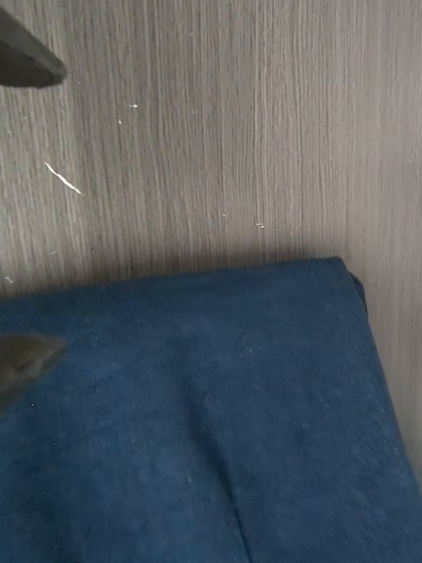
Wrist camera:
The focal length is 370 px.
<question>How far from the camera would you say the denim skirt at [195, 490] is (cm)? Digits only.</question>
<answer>20.5</answer>
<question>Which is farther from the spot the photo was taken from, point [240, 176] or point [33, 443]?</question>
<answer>point [240, 176]</answer>
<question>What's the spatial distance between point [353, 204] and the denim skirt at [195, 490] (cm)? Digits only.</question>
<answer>21.7</answer>
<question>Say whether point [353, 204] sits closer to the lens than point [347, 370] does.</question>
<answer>nope</answer>
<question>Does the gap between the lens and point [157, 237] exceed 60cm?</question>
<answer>nope</answer>
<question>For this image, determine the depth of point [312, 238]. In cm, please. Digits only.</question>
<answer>28.5</answer>
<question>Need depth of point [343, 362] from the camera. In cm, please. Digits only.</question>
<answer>24.3</answer>
